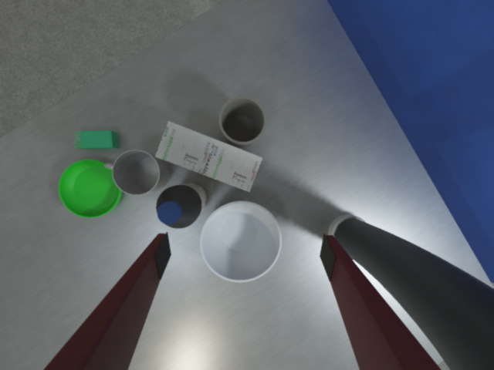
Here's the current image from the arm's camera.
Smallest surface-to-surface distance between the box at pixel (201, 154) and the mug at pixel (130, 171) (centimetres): 0.6 centimetres
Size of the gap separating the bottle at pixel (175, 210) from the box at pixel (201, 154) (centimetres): 2.6 centimetres
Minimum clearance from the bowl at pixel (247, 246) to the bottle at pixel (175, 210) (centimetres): 1.6 centimetres
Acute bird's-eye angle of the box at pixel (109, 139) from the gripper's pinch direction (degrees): 3°
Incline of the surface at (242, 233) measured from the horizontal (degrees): 0°
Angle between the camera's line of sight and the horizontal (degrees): 85°
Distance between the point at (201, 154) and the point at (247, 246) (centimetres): 23.2 centimetres
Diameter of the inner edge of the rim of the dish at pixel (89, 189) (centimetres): 11.0 centimetres
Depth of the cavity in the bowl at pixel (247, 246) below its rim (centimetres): 6.9 centimetres
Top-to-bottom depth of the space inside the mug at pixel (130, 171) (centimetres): 9.0 centimetres
